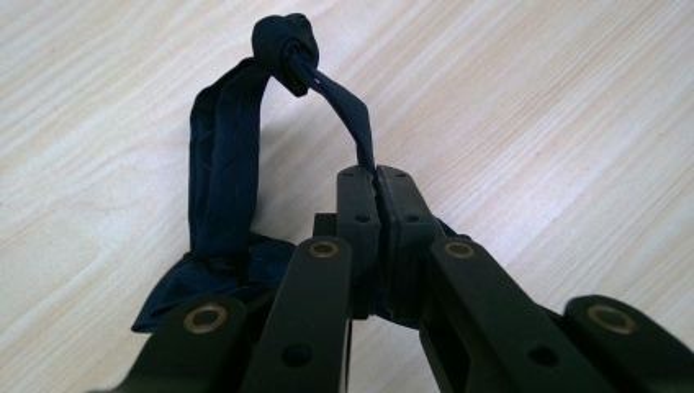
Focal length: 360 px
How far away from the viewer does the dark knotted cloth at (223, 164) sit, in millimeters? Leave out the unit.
122
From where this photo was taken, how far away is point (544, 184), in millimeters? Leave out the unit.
165
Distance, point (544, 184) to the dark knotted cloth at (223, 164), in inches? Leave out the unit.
6
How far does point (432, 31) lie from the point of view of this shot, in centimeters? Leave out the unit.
17
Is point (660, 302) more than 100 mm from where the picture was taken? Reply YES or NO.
YES
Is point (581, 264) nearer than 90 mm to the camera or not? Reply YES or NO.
NO
